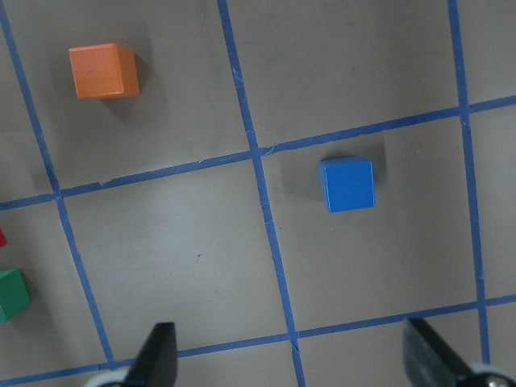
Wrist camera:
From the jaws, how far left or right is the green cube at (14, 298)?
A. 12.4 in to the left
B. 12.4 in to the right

A.

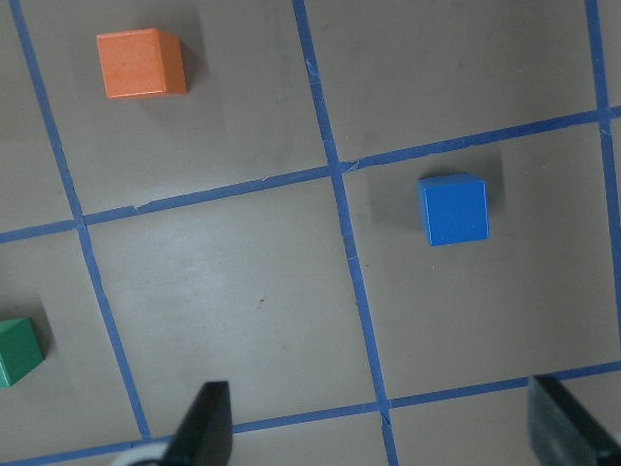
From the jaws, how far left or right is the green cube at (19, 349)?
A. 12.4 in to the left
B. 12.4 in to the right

A.

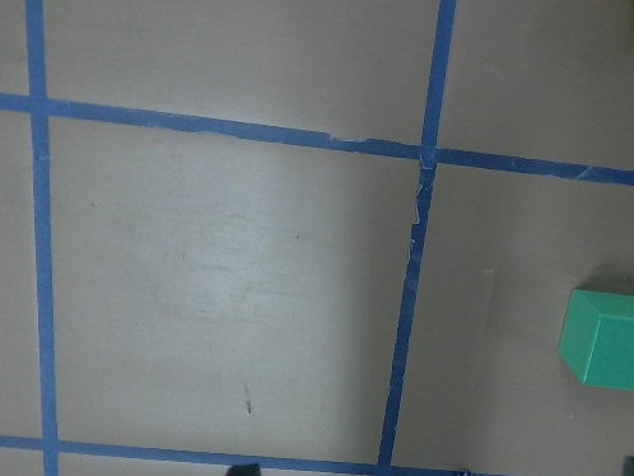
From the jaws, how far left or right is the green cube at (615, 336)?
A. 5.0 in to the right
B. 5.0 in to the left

A.

